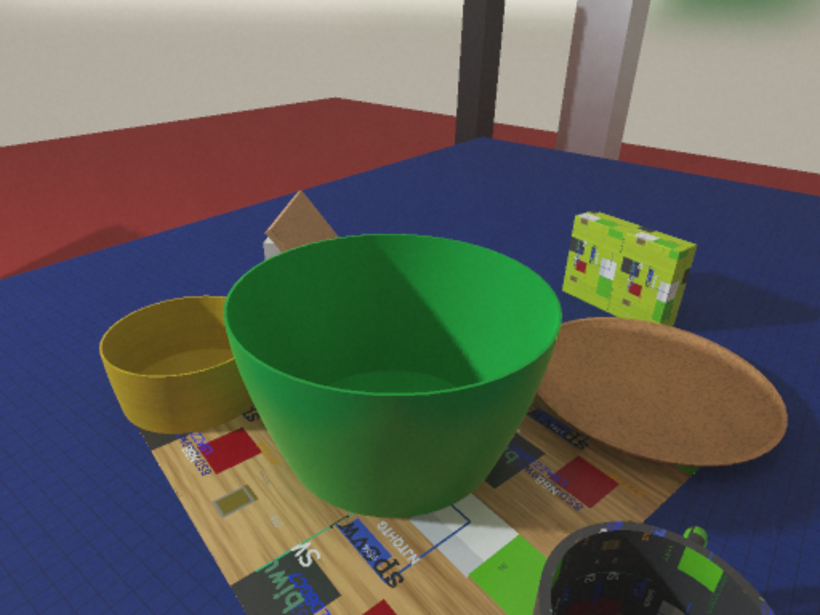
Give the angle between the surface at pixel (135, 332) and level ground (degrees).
Approximately 87°
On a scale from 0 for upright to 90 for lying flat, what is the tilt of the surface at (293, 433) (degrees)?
Approximately 13°
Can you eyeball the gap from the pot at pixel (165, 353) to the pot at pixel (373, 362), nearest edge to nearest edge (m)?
Approximately 0.015 meters
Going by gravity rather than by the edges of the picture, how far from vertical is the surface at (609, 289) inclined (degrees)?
Approximately 0°
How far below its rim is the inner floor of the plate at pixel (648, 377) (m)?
Approximately 0.015 meters
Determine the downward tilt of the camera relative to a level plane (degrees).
Approximately 29°
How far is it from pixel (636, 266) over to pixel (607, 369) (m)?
Approximately 0.116 meters
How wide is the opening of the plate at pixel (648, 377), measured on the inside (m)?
Approximately 0.185 meters
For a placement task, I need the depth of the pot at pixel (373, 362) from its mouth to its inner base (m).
Approximately 0.112 meters
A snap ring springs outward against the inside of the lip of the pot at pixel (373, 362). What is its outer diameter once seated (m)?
Approximately 0.203 meters
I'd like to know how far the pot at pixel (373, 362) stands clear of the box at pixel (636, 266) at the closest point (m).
Approximately 0.185 meters
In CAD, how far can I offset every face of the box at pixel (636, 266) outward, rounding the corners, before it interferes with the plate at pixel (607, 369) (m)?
Approximately 0.008 meters
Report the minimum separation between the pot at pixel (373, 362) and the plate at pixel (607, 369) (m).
Approximately 0.030 meters
